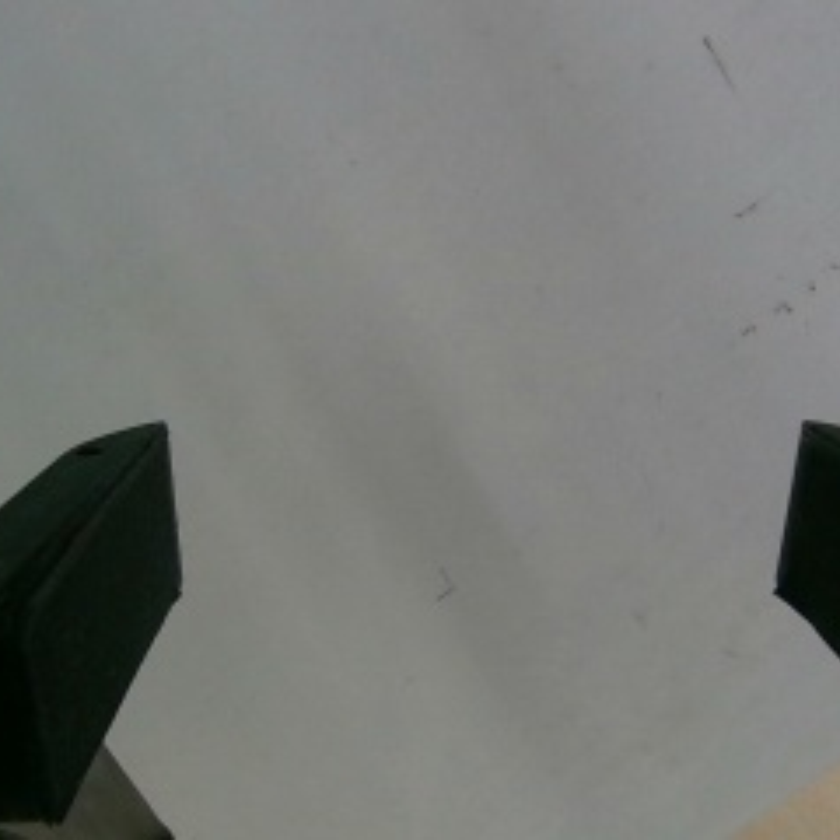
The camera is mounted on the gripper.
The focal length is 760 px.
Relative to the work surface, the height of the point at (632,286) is 0 centimetres.
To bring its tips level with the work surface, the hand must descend 9 centimetres.
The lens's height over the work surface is 20 centimetres.
